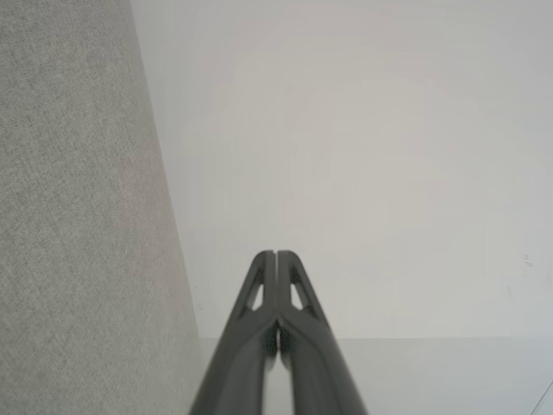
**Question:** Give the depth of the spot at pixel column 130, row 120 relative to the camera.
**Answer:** Roughly 0.33 m.

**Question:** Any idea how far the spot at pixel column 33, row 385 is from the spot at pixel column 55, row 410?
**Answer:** Roughly 0.03 m.

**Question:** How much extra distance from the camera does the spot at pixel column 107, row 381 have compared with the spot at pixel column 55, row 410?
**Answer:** Roughly 0.06 m.

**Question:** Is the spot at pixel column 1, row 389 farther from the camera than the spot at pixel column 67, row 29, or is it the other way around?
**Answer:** The spot at pixel column 67, row 29.

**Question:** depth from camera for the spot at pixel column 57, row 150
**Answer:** Roughly 0.22 m.

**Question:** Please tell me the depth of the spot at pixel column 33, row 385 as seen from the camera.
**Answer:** Roughly 0.20 m.

